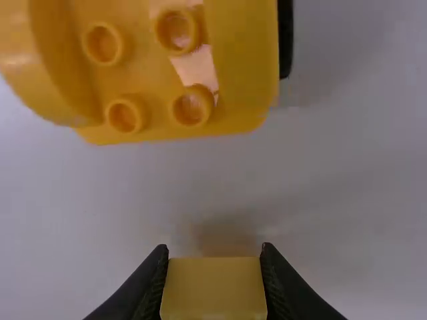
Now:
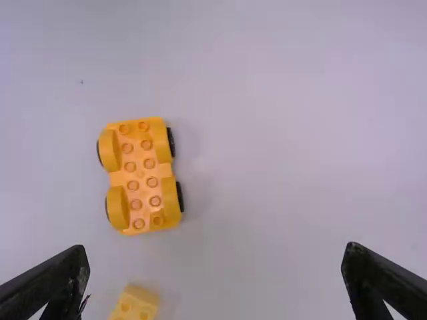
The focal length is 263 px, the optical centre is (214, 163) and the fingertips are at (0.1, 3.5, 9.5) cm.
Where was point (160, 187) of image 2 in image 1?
out of view
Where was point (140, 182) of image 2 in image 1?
out of view
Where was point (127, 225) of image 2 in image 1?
[94, 117]
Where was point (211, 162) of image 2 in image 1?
out of view
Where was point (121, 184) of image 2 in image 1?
out of view
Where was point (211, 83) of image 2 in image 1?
out of view
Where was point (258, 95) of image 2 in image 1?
out of view
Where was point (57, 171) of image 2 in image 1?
out of view
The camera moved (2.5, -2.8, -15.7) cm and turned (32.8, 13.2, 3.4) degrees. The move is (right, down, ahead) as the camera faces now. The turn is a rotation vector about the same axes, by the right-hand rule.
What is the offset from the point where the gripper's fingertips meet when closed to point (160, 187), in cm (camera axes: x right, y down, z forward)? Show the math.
In image 1: out of view, so can't triangulate
Depth ≈ 21.4 cm
Right of the camera = (x - centre x) × depth / focal length = (160 - 214) × 21.4 / 263 = -4.4 cm
Down from the camera = (y - centre y) × depth / focal length = (187 - 163) × 21.4 / 263 = 2.0 cm
From the fingertips = (right, down, depth) - fingertips = (-4.4, 2.0, 21.4) - (0.1, 3.5, 9.5) = (-4.5, -1.5, 11.9) cm
Would the fingertips close on that exact spot? no
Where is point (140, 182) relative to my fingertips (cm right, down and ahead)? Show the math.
In image 1: out of view, so can't triangulate
Depth ≈ 21.4 cm
Right of the camera = (x - centre x) × depth / focal length = (140 - 214) × 21.4 / 263 = -6.0 cm
Down from the camera = (y - centre y) × depth / focal length = (182 - 163) × 21.4 / 263 = 1.5 cm
From the fingertips = (right, down, depth) - fingertips = (-6.0, 1.5, 21.4) - (0.1, 3.5, 9.5) = (-6.1, -2.0, 11.9) cm
Would the fingertips close on that exact spot? no
